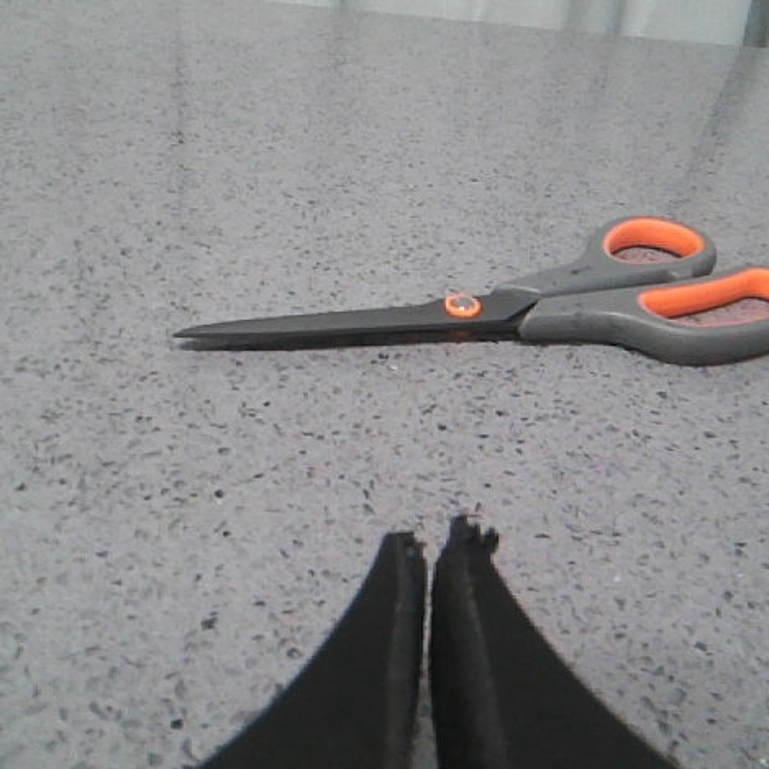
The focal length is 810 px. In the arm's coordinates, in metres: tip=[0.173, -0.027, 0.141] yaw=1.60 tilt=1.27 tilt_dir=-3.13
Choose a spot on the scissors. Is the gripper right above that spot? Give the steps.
Scissors: pixel (659, 304)
Spot straight below the gripper: (407, 732)
Offset right in the image ≈ 0.076 m
Offset up in the image ≈ 0.141 m
Image right, in the arm's axes = (cos(yaw), sin(yaw)) = (cos(1.60), sin(1.60)) = (-0.029, 1.000)
Image up, in the arm's axes = (-sin(yaw), cos(yaw)) = (-1.000, -0.029)
Move = offset right × image right + offset up × image up = 0.076 × (-0.029, 1.000) + 0.141 × (-1.000, -0.029) = (-0.143, 0.072) m
Goal = tip + move = (0.173, -0.027) + (-0.143, 0.072) = (0.030, 0.045) m
Length of the move = √((-0.143)² + 0.072²) = 0.160 m
Lined up (within 0.02 m)? 0.160 ≥ 0.02, so no
